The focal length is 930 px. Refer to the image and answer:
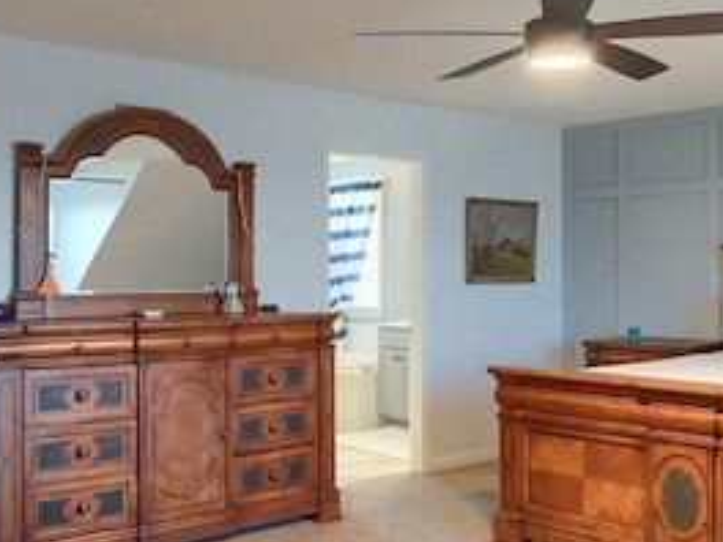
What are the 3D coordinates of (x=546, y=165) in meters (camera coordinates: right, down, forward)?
(1.35, -0.76, 6.62)

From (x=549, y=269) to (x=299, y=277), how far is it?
6.83ft

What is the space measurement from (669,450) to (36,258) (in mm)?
3001

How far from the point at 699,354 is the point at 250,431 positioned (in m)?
2.48

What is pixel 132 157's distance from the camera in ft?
16.1

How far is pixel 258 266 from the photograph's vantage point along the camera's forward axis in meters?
5.25

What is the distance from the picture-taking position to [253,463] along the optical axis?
186 inches

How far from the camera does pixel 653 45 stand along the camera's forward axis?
4.26 m

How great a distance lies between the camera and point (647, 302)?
6.13 m

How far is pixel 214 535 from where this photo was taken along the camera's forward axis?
4589mm

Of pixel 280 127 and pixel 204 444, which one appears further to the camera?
pixel 280 127

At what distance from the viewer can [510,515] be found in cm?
415

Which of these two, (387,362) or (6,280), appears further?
(387,362)

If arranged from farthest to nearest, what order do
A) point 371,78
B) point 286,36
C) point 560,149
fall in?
1. point 560,149
2. point 371,78
3. point 286,36

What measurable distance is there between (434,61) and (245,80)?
1130mm

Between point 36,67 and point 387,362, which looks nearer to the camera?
point 36,67

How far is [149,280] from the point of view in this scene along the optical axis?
4.91 m

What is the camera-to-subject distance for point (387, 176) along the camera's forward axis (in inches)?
309

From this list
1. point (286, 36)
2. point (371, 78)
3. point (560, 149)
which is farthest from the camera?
point (560, 149)

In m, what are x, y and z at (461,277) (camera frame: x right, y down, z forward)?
(0.68, 0.05, 6.15)

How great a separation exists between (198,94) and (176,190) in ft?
1.72

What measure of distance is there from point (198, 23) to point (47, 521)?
86.2 inches

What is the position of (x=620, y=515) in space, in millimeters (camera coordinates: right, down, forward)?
(1061, 1007, 3669)
